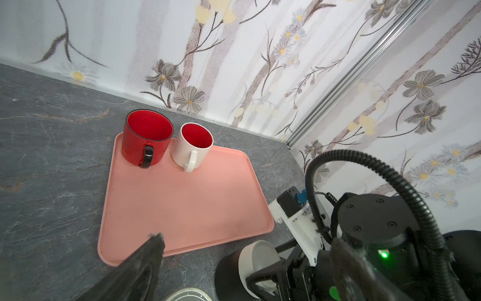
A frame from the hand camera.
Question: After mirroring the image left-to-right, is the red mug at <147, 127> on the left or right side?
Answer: right

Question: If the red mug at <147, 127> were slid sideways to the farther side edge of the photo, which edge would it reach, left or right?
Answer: right

